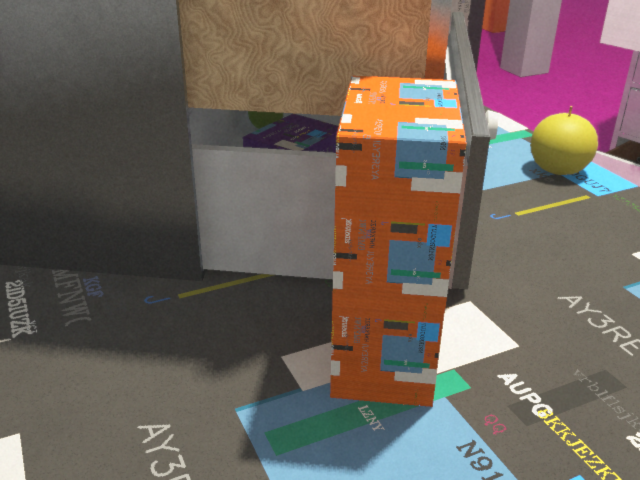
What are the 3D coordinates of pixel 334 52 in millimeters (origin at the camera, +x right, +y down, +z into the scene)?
(9, -120, 441)

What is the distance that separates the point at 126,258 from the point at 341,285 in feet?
0.724

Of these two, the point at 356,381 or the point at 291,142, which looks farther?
the point at 291,142

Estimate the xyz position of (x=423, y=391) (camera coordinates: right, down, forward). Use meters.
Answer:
(0.062, 0.091, 0.414)

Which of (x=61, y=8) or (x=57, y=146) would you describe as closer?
(x=61, y=8)

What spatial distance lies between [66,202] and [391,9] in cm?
27.4

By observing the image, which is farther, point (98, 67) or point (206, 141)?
point (206, 141)

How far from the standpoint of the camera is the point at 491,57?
3236 millimetres

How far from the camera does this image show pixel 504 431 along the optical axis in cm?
40.4

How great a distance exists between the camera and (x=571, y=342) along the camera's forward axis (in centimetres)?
47.5

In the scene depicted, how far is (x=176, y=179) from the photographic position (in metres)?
0.491

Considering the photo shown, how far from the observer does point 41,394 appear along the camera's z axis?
42.7cm

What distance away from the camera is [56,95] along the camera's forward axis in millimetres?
470

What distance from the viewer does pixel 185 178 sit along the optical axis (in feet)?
1.608

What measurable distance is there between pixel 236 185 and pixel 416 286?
0.585 feet

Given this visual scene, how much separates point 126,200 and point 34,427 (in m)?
0.174

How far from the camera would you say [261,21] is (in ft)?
1.432
